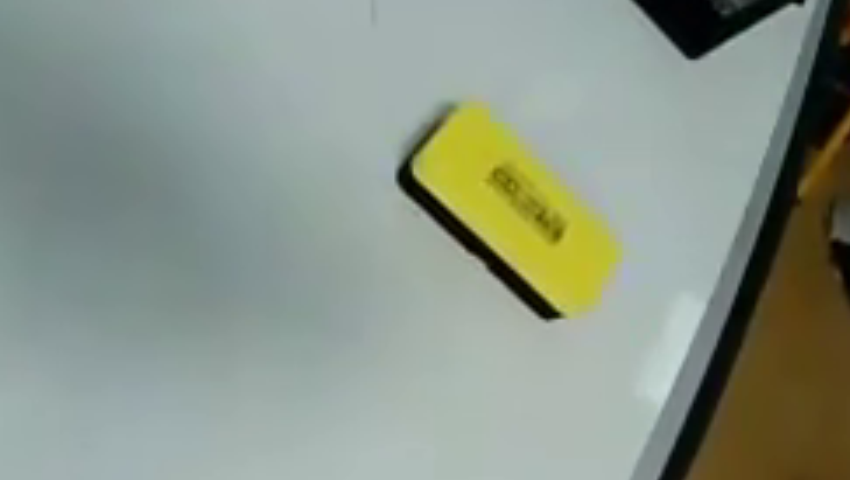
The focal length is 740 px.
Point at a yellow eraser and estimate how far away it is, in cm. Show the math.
Position in the image: (477, 176)
Edges: (432, 136), (599, 290)
Size in pixels = sqrt((599 - 432)^2 + (290 - 136)^2) = 227 px
True size ≈ 10.9 cm
Depth = focal length * true size / size in pixels = 740 * 10.9 / 227 = 35.5 cm
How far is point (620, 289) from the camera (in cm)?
39.9
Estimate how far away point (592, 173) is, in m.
0.407
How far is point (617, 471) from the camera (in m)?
0.373
